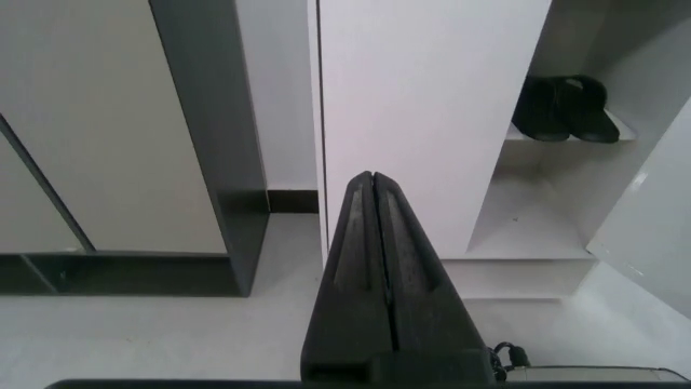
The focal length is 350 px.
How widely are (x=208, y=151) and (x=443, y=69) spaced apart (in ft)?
1.244

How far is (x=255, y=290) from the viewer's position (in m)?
0.785

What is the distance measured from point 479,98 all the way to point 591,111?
10.20 inches

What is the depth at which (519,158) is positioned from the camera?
0.841 metres

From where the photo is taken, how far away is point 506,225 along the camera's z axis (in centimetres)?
71.8

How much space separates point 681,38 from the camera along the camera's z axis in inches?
19.70

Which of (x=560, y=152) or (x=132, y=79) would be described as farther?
(x=560, y=152)

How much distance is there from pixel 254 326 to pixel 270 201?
13.76 inches

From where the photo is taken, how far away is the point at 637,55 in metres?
0.570

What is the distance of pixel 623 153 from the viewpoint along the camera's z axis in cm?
58.8

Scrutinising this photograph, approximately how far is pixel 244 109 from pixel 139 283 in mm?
443

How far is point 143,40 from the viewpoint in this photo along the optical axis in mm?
438

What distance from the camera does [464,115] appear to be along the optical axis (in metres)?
0.499

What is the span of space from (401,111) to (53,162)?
0.552 metres

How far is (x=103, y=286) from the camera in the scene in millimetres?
751

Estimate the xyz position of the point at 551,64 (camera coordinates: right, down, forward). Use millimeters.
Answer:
(419, -275, 703)

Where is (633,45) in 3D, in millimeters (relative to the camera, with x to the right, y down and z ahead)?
(485, -259, 580)

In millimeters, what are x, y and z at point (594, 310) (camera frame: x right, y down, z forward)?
(535, 240, 741)

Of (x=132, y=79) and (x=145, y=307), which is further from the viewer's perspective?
(x=145, y=307)

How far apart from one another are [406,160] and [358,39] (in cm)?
19.6

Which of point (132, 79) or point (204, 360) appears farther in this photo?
point (204, 360)
